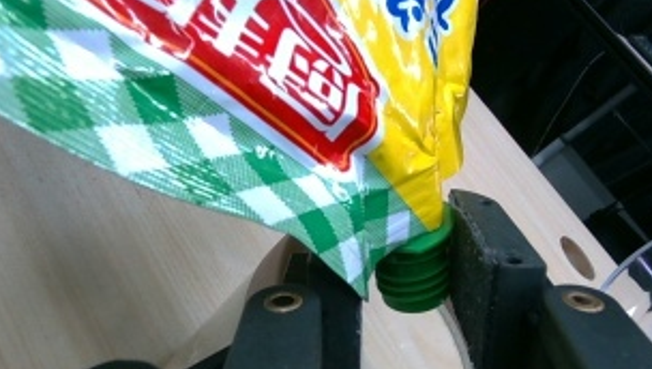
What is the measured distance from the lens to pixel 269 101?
0.239 ft

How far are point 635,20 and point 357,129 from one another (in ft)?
6.16

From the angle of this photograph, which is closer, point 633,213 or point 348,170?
point 348,170

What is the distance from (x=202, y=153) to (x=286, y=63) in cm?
1.9

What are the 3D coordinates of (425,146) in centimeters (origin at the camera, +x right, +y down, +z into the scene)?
(2.1, -0.8, 9.7)

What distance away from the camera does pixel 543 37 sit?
5.766ft

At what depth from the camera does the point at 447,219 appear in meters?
0.09

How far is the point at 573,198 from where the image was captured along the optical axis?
159.9 centimetres

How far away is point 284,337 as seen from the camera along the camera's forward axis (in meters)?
0.06

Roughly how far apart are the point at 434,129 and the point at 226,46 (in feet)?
0.17

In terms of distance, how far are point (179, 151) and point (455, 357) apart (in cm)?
23.7

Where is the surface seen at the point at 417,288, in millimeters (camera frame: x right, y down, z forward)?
(18, 20, 90)

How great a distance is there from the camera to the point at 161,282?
19.2 centimetres

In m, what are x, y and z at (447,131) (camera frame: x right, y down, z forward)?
(0.029, -0.013, 0.110)

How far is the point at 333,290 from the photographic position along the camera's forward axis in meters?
0.08

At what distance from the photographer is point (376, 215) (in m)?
0.09

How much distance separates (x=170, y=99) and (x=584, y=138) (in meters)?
1.78

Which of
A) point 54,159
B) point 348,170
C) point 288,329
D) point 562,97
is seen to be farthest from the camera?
point 562,97

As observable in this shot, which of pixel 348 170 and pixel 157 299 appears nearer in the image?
pixel 348 170

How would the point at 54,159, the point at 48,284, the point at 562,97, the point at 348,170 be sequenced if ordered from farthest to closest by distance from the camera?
the point at 562,97 > the point at 54,159 > the point at 48,284 > the point at 348,170

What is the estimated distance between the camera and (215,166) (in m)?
0.07

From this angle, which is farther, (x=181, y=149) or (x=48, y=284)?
(x=48, y=284)

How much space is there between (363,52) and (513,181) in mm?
420
